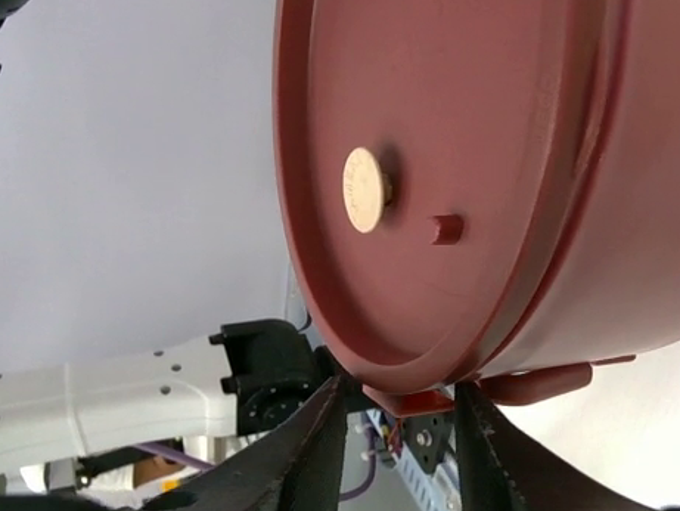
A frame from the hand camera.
[INFO] claw tip to the lid located at <437, 67> distance: 76 mm
